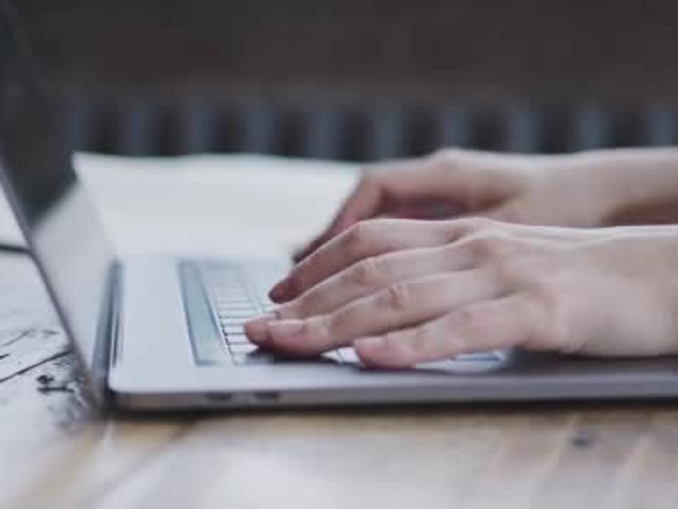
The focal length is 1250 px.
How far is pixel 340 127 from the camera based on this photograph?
2.27 metres

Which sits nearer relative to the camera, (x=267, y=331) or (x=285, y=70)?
(x=267, y=331)

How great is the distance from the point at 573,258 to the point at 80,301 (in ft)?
0.74

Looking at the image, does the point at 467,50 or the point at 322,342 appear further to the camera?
the point at 467,50

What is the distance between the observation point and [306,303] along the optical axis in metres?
0.59

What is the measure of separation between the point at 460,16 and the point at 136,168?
989 millimetres

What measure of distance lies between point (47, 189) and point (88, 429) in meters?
0.20

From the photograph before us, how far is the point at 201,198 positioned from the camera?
1248mm

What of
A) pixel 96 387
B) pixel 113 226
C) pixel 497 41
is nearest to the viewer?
pixel 96 387

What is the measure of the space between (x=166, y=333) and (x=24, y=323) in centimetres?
13

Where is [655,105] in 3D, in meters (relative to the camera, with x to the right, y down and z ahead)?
(0.56, -0.26, 2.20)

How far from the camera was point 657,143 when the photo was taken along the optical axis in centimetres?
217

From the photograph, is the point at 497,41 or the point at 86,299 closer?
the point at 86,299

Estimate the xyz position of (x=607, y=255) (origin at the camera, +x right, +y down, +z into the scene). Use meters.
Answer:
(0.12, 0.00, 0.57)

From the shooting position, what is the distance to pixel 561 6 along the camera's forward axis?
222 cm

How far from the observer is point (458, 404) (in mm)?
524

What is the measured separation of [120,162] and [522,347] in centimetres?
102

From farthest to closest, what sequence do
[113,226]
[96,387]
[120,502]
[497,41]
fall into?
[497,41], [113,226], [96,387], [120,502]

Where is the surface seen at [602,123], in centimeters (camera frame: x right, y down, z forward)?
(46, -23, 219)

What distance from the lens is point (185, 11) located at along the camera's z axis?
2.29 metres

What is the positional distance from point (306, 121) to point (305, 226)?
45.3 inches

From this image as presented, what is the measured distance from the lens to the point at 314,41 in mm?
2289

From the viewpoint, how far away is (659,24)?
2203 millimetres
